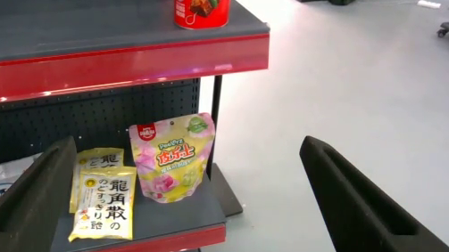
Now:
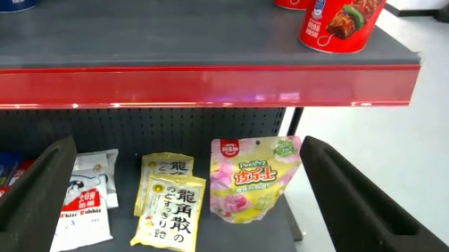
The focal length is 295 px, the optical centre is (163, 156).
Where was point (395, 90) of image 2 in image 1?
[256, 57]
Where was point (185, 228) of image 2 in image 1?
[120, 215]
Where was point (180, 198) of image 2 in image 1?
[113, 188]
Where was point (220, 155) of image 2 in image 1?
[139, 139]
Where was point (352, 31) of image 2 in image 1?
[209, 9]
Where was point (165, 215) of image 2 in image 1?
[99, 206]
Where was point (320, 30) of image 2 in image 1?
[186, 11]
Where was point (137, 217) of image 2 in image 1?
[72, 214]
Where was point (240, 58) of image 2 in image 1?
[118, 41]
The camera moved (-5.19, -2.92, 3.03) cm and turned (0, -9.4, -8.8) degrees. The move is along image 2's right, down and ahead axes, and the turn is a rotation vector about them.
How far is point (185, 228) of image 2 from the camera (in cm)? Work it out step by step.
In image 1: (120, 215)
Lens distortion: small
With the camera's turn undone = (120, 215) rotated by (0, 9.4, 8.8) degrees = (160, 211)
Disparity in x = 160 - 185 = -25 px
Pixels from centre = 160 - 163 = -3 px
Depth = (focal length * move right - pixels from centre * move ahead) / disparity = (295 * (-5.19) - (-3) * 3.03) / (-25) = (-1531.05 - (-9.09)) / (-25) = -1521.96 / (-25) = 60.9 cm
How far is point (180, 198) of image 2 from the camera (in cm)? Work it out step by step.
In image 1: (113, 188)
Lens distortion: small
With the camera's turn undone = (113, 188) rotated by (0, 9.4, 8.8) degrees = (157, 183)
Disparity in x = 157 - 180 = -23 px
Pixels from centre = 157 - 163 = -6 px
Depth = (focal length * move right - pixels from centre * move ahead) / disparity = (295 * (-5.19) - (-6) * 3.03) / (-23) = (-1531.05 - (-18.18)) / (-23) = -1512.87 / (-23) = 65.8 cm
